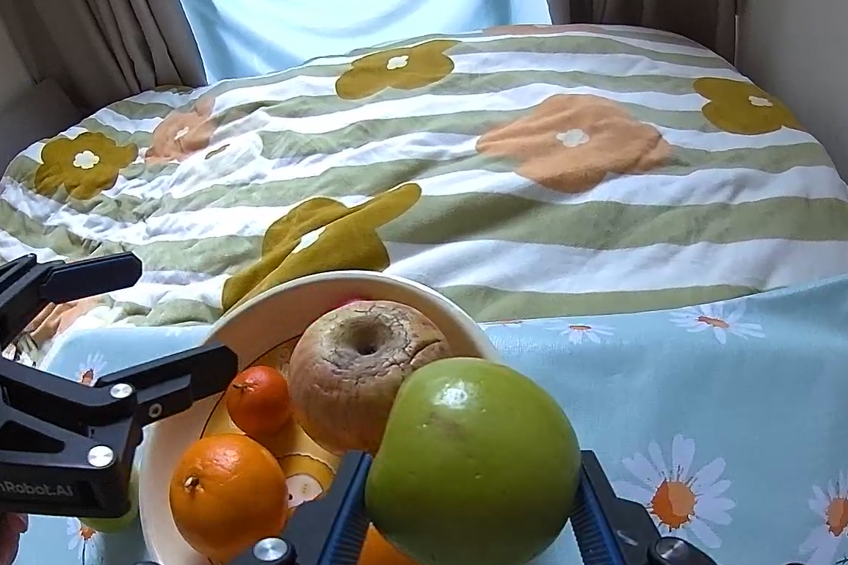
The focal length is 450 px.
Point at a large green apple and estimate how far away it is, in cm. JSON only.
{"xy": [476, 469], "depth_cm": 8.5}
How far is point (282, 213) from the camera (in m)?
0.64
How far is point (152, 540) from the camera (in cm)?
17.0
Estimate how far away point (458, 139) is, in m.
0.66
